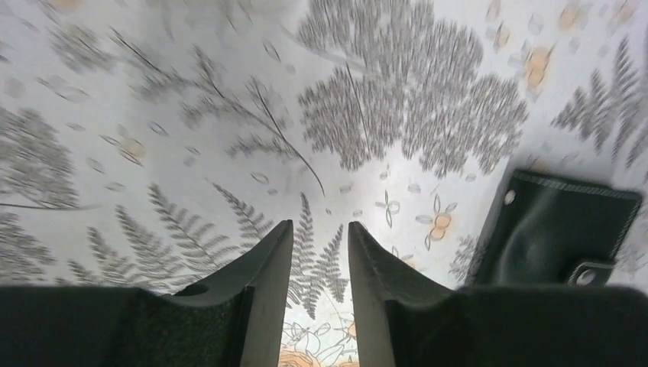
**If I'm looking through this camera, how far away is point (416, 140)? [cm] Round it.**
17 centimetres.

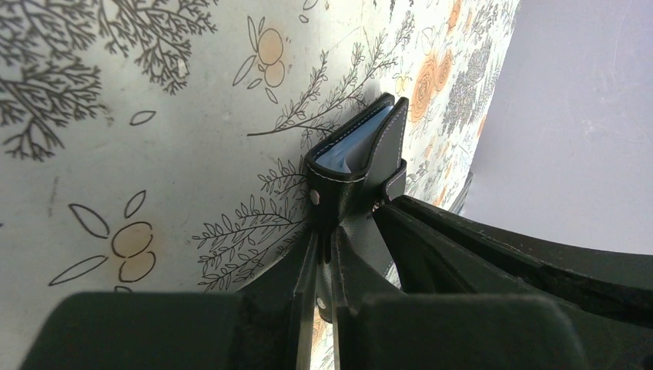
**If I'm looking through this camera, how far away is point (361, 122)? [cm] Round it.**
14 centimetres.

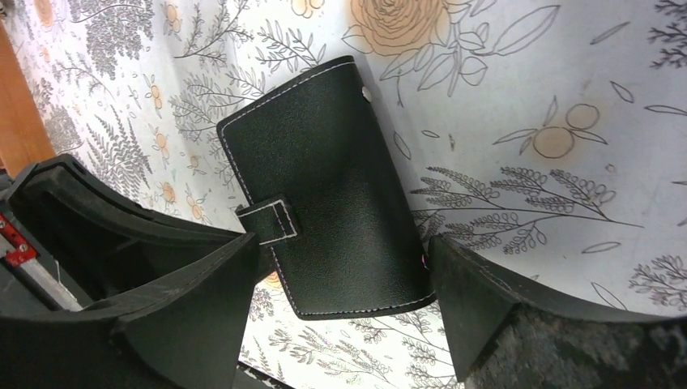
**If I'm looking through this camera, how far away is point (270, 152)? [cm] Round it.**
15 centimetres.

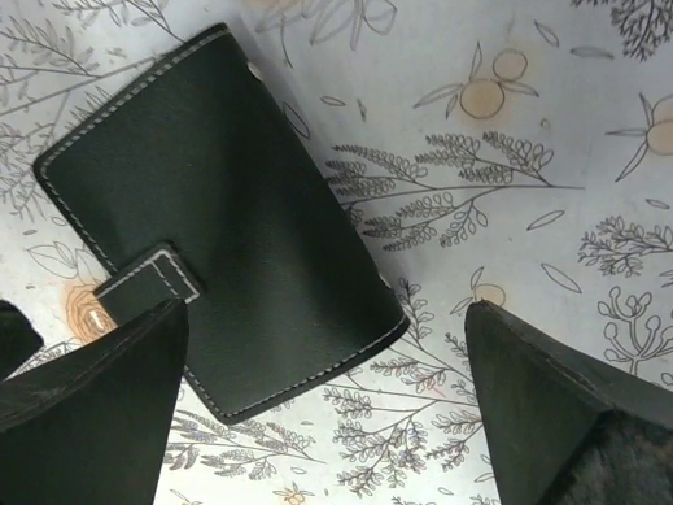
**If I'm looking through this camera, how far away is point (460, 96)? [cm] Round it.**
15 centimetres.

